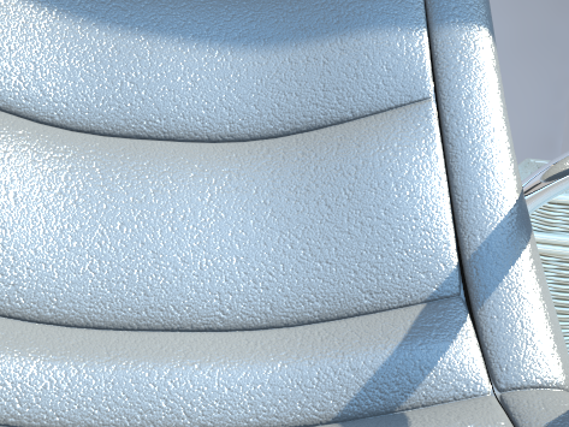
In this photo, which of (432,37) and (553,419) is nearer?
(553,419)

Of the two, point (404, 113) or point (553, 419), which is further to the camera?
point (404, 113)

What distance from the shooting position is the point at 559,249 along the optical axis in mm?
1673

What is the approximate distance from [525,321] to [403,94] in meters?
0.25

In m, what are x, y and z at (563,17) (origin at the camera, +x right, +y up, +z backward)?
(1.02, 0.72, -3.94)

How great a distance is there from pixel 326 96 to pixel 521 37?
305 cm

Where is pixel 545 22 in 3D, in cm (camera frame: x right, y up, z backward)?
(96, 70, -392)

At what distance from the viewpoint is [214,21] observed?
3.45 feet

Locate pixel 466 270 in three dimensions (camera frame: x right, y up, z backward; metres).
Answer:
(0.16, -0.05, -0.94)

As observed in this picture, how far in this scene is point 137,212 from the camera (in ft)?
3.06

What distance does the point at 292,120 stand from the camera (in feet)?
3.34

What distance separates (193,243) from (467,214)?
25 centimetres

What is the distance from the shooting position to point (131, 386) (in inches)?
33.2

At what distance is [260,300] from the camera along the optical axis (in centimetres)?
92

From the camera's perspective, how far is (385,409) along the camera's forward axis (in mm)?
869

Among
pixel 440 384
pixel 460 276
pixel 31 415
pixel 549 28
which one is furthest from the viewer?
pixel 549 28

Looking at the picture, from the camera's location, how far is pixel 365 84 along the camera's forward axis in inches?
40.5

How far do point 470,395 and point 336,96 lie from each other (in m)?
0.32

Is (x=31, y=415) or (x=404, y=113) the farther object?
(x=404, y=113)

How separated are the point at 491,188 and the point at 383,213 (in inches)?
4.2

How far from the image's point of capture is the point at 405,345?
89 centimetres

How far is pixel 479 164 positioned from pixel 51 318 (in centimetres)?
41

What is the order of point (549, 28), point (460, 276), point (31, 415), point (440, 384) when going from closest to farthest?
point (31, 415)
point (440, 384)
point (460, 276)
point (549, 28)
